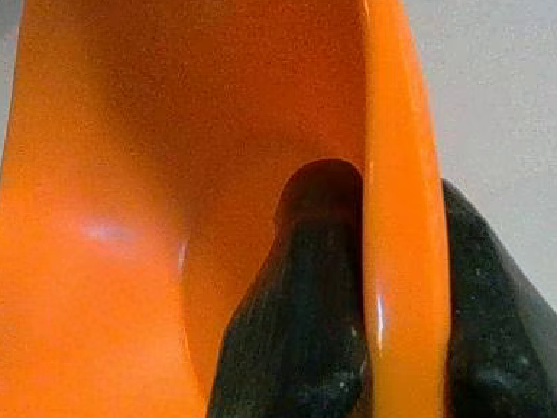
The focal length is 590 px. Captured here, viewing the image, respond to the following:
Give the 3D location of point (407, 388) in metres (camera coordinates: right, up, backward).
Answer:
(0.013, -0.017, -0.058)

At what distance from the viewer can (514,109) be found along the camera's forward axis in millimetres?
281

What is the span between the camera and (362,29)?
6.4cm

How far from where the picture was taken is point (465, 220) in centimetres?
6.7

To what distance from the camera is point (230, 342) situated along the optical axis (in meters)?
0.065

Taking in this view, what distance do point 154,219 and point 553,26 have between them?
264mm

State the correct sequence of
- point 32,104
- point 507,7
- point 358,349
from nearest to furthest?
point 358,349
point 32,104
point 507,7

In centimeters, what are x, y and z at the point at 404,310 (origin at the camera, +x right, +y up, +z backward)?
(1.3, -1.0, -5.9)

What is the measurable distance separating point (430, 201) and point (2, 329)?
0.160 metres

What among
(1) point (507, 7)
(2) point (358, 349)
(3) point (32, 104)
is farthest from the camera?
(1) point (507, 7)

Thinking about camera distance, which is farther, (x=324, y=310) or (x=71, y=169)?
(x=71, y=169)

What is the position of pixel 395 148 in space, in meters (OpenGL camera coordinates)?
(0.012, 0.006, -0.060)

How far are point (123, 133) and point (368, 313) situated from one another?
126mm

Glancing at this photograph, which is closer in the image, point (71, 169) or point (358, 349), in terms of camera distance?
point (358, 349)

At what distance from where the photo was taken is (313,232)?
69 mm

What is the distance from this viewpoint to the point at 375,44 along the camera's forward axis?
2.44 inches

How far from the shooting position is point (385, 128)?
2.39 inches

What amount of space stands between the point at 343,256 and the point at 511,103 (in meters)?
0.252

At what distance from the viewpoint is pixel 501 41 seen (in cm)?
32.7

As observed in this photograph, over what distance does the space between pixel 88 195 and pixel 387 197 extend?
0.447ft

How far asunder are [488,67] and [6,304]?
0.847 feet

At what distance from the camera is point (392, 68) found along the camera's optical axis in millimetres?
61

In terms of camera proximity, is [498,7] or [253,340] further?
[498,7]
